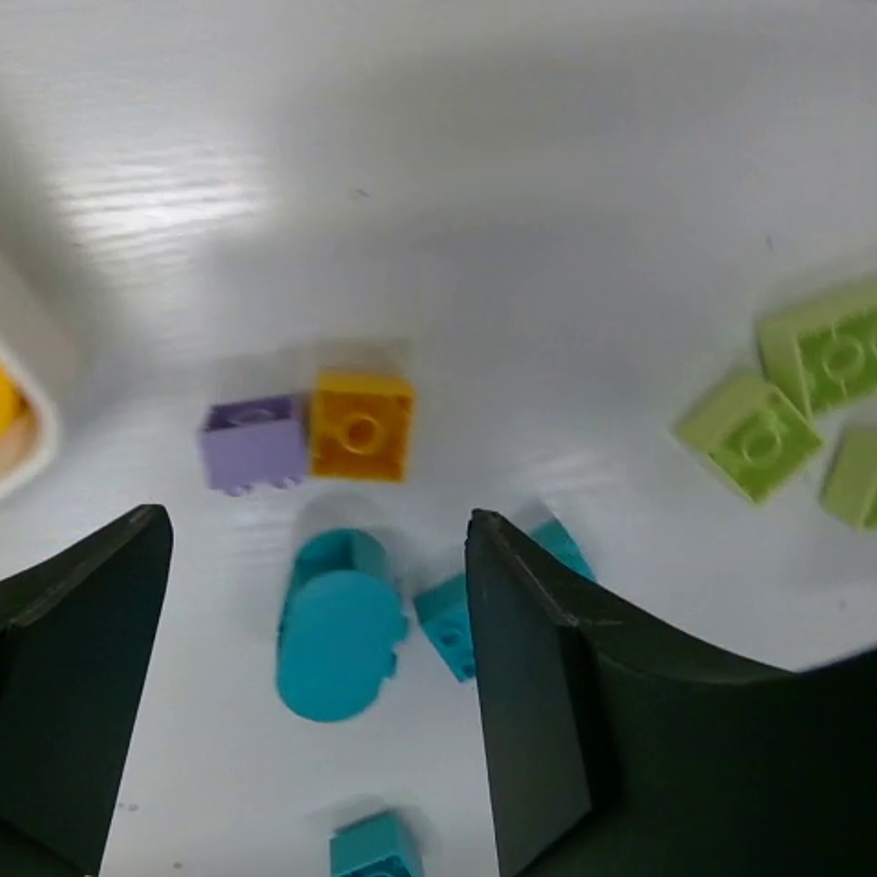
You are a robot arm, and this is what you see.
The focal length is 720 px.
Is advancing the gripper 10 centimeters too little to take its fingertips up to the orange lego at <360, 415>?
no

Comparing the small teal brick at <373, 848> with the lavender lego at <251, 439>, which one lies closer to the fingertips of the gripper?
the lavender lego

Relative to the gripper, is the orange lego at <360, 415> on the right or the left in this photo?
right

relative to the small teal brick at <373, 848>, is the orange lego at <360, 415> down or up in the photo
up

